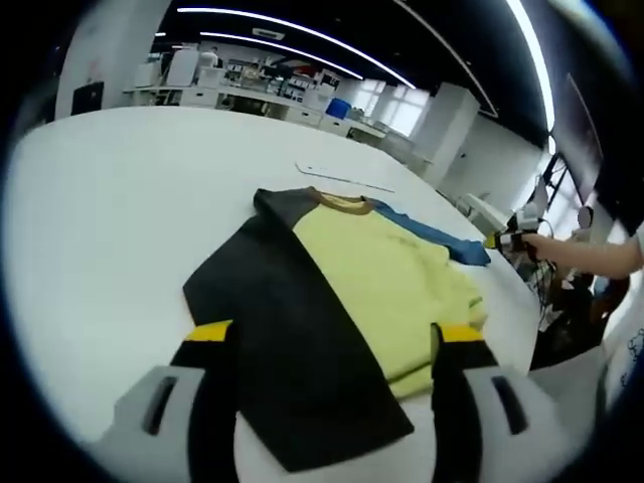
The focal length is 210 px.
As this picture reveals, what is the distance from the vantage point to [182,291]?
14.5 centimetres

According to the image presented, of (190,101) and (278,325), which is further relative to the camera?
(190,101)

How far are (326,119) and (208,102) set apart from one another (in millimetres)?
1324

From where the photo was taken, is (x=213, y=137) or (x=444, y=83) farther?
(x=444, y=83)

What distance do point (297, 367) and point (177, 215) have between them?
21.2 cm

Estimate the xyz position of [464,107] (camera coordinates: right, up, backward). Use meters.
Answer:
(2.807, 2.740, -3.214)

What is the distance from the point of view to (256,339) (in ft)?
0.446

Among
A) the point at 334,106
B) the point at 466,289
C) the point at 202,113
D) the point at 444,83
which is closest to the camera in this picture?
the point at 466,289

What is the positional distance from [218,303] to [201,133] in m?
0.504

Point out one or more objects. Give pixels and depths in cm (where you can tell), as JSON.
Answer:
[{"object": "tan collar band", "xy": [342, 201]}, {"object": "garment", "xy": [342, 292]}, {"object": "black panel", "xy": [292, 331], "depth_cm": 14.7}, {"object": "white table", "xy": [121, 201]}]

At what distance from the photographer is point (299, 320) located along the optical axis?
0.155 meters

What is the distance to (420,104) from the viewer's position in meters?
4.554

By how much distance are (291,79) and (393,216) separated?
6.091 m

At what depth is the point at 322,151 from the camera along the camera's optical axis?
63.8cm

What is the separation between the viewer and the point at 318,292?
0.578 ft

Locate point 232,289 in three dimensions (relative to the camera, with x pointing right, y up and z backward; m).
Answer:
(-0.084, -0.045, -0.163)

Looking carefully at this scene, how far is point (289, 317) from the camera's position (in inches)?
6.10

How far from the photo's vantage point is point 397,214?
439 millimetres
